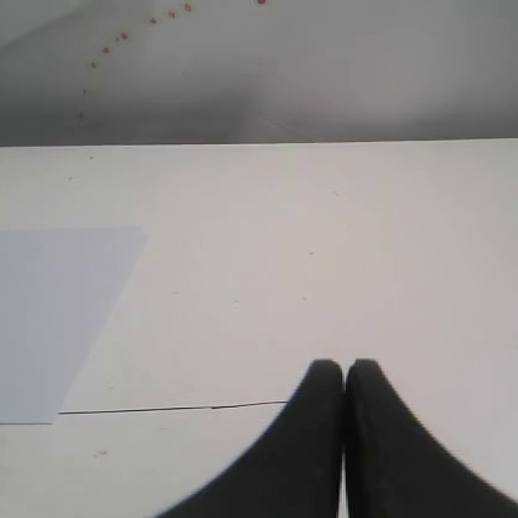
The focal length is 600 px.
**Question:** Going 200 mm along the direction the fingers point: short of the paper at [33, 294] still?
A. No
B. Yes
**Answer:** B

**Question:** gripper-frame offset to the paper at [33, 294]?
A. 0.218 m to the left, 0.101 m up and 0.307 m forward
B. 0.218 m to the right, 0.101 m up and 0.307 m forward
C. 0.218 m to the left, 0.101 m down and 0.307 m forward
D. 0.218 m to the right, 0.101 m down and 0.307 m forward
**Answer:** C

